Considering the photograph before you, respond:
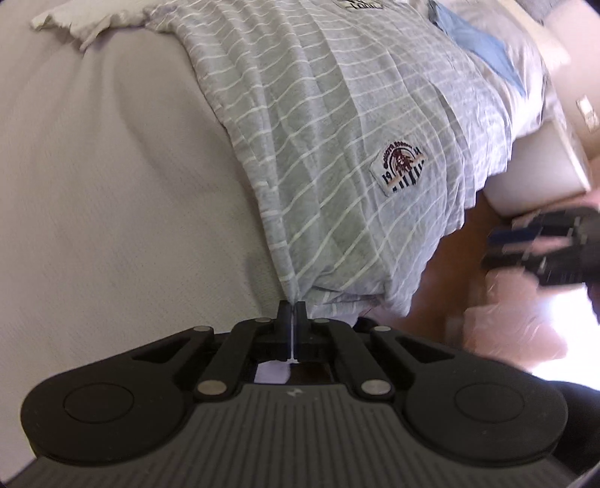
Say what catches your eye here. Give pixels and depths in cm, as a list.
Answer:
- bed (112, 188): 15.3 cm

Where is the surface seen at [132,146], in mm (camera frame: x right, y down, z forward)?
(-117, -69, 166)

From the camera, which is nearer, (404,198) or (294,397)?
(294,397)

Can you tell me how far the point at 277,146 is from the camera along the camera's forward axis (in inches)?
7.05

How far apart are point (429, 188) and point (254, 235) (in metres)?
0.15

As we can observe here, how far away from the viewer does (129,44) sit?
0.615 ft

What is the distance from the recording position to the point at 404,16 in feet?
1.14

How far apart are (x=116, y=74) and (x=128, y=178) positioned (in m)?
0.12

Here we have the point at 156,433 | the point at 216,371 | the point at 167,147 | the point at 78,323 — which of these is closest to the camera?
the point at 156,433

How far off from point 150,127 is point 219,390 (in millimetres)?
189

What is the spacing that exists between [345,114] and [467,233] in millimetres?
1129

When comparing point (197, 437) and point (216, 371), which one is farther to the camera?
point (216, 371)

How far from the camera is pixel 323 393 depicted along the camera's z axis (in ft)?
0.19

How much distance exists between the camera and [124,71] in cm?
17.9

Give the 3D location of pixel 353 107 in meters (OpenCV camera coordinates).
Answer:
(0.044, -0.109, 0.204)

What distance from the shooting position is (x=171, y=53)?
19.6cm

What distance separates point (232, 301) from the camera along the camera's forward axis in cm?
15.8

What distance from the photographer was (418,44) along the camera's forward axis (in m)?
0.31
